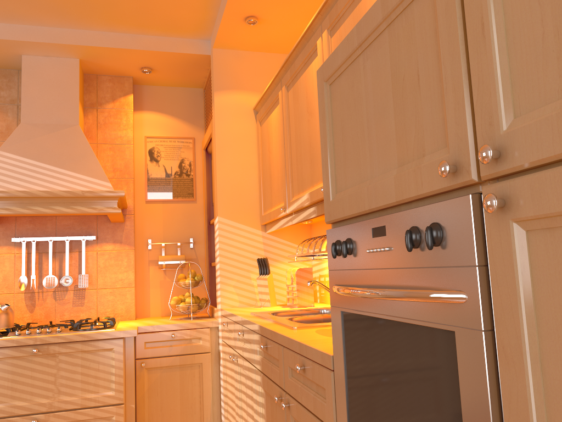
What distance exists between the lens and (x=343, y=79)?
3.75 ft

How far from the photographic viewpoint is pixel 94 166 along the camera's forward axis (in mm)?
2970

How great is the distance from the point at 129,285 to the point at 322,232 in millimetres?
1395

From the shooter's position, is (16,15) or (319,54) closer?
(319,54)

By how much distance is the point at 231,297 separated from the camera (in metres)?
2.96

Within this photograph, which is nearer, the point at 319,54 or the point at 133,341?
the point at 319,54

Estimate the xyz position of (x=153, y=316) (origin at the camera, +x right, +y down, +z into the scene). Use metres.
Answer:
(-0.91, 0.76, 3.49)

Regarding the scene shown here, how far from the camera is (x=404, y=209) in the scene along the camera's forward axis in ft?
2.97

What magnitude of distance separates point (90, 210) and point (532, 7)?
2.64m

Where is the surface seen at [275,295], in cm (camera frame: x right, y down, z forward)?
(-3, 50, 289)

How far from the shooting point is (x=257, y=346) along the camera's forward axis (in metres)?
2.01

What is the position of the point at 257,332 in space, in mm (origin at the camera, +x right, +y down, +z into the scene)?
(-100, 510, 2040)

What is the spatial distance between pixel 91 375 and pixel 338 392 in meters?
1.94

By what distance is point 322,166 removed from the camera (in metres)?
1.26

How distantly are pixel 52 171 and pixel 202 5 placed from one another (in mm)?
1309

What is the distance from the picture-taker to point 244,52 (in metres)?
3.18

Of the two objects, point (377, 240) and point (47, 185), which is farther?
point (47, 185)

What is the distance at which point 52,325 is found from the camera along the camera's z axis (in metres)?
2.90

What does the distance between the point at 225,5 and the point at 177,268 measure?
1.66 meters

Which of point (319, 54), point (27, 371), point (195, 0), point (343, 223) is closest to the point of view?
point (343, 223)

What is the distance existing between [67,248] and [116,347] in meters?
0.88

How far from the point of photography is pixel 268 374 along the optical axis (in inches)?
71.8

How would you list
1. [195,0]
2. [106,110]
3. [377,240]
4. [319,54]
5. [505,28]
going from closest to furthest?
[505,28] → [377,240] → [319,54] → [195,0] → [106,110]
